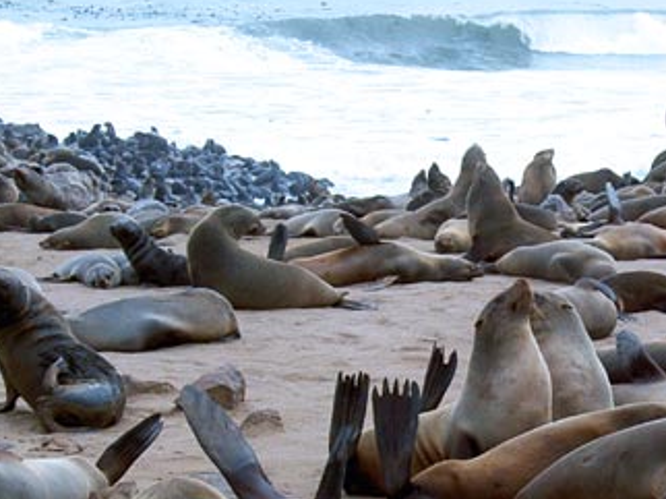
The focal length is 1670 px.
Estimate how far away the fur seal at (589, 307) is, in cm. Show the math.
Opposite edges: (575, 282), (614, 332)
Physical span ≈ 31.3 cm
Apparent span = √((614 - 575)² + (332 - 282)²) = 63 px
Depth = focal length · physical span / apparent span = 1670 · 31.3 / 63 = 829.7 cm
